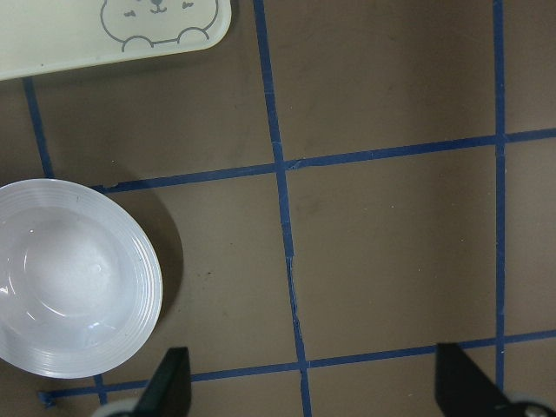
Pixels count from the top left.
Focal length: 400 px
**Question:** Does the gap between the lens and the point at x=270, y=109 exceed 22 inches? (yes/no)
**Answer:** No

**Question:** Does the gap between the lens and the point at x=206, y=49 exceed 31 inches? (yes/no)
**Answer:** No

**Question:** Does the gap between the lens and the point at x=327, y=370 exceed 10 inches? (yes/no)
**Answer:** Yes

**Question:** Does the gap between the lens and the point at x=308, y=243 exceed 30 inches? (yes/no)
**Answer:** No

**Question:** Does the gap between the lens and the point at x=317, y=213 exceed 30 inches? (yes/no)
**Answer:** No

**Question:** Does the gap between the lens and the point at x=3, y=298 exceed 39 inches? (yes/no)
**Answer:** No

